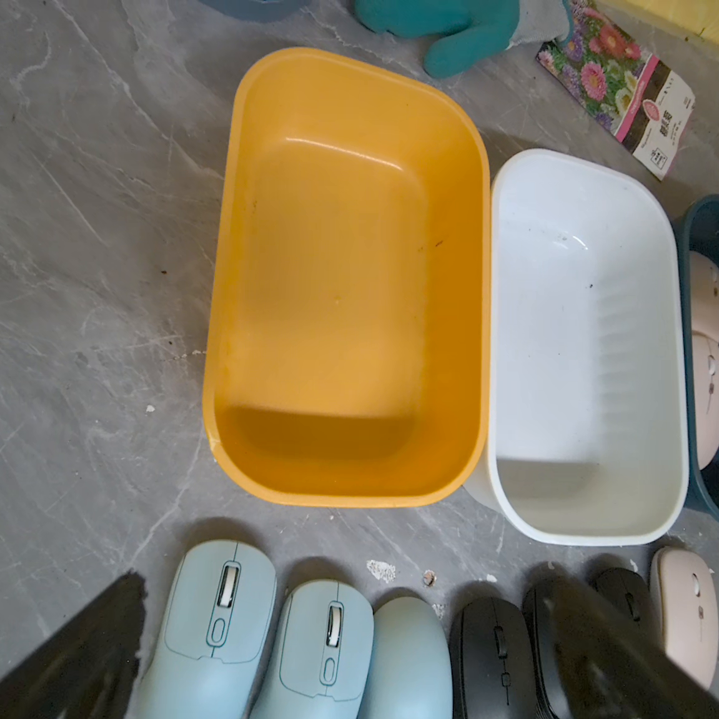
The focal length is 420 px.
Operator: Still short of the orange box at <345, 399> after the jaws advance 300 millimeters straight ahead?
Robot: No.
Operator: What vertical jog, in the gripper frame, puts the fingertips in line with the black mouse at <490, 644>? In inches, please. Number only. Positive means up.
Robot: -7.5
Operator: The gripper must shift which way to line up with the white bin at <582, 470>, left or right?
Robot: right
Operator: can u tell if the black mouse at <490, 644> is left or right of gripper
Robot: right
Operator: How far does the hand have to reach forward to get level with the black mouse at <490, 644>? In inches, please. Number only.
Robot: 4.1
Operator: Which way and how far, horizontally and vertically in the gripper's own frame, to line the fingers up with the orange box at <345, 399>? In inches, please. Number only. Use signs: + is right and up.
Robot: [0.1, -2.5]
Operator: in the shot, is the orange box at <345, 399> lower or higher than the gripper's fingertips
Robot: Higher.
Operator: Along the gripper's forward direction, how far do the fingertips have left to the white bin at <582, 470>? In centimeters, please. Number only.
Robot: 20.5
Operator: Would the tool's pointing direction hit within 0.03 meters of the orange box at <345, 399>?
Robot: No.
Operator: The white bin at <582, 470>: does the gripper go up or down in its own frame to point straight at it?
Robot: down
